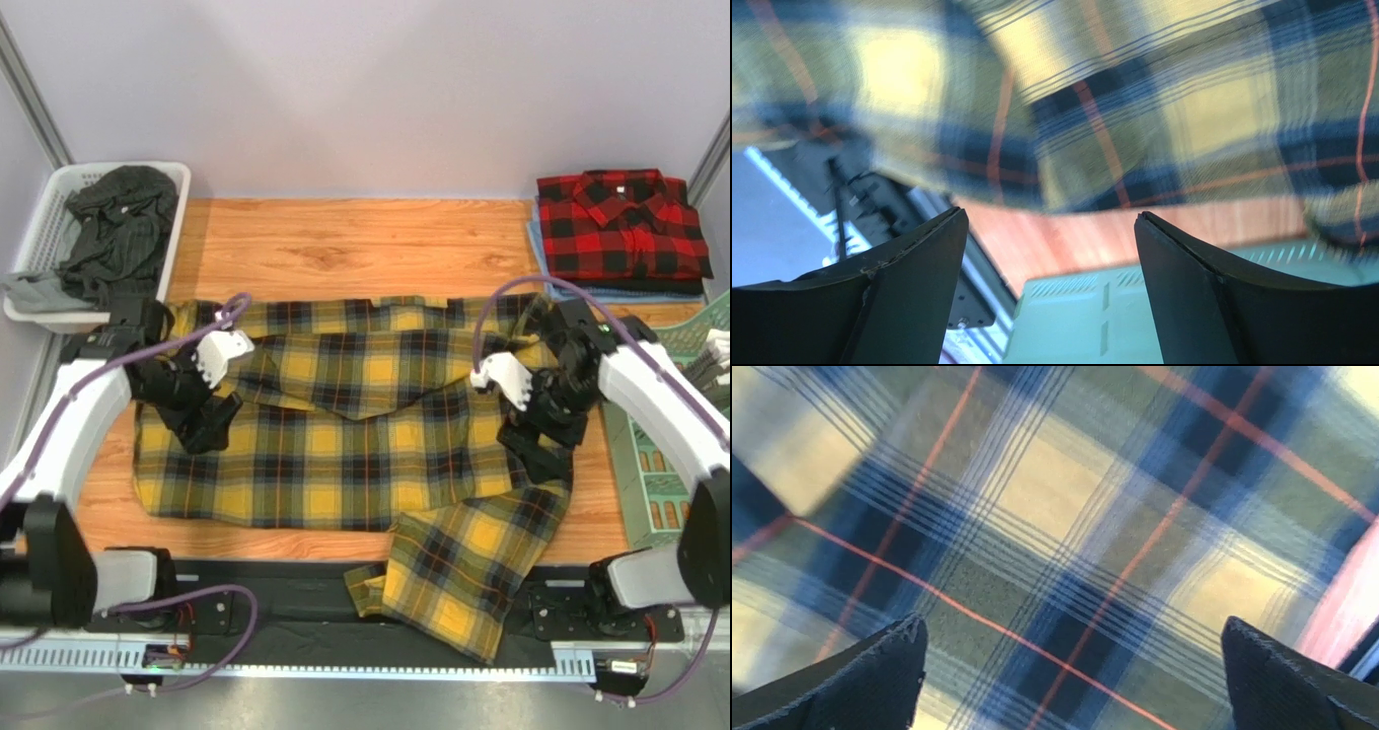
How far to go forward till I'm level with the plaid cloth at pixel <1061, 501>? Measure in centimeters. 9.2 cm
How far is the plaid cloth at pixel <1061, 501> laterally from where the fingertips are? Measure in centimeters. 0.6 cm left
